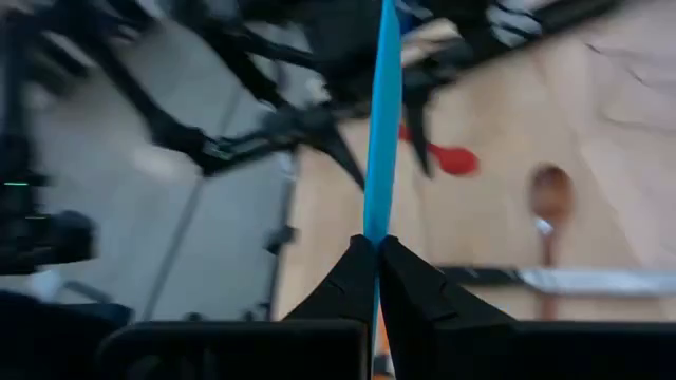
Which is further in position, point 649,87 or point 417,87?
point 649,87

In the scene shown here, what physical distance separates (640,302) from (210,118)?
10.533ft

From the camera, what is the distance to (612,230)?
33.4cm

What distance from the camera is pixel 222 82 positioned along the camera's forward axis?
134.29 inches

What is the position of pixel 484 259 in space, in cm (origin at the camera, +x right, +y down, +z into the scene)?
(16.2, 7.4, 38.2)

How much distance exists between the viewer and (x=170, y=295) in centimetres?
204.9

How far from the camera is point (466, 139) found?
0.49 meters

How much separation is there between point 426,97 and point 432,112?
300 mm

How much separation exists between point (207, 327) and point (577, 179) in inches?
17.44

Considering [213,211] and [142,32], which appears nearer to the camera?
[213,211]

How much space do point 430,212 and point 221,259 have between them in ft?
5.85

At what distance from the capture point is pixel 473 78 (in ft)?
1.82

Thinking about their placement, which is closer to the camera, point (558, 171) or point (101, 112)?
point (558, 171)

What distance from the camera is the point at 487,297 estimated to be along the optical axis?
358 mm

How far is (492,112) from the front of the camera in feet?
1.62

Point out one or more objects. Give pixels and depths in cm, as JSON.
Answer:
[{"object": "blue utensil", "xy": [382, 116], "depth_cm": 10.1}]

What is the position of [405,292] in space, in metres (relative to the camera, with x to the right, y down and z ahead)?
(0.014, 0.021, 0.072)

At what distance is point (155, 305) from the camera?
6.775ft
